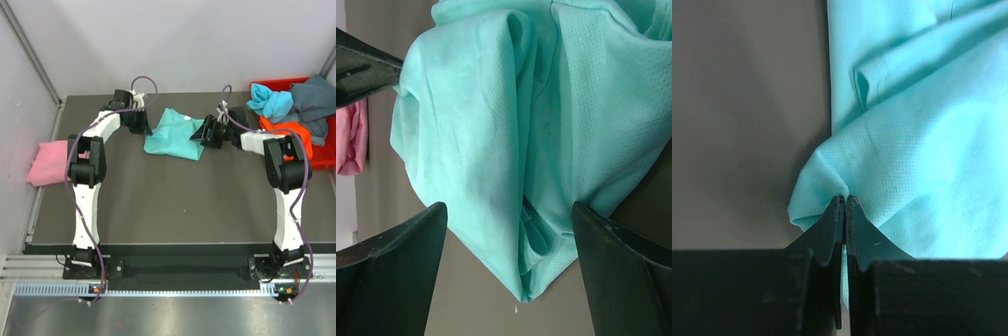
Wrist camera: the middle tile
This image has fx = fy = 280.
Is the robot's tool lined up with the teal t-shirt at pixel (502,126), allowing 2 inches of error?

yes

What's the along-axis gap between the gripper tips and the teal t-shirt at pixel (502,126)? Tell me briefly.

Roughly 1.1 inches ahead of the tips.

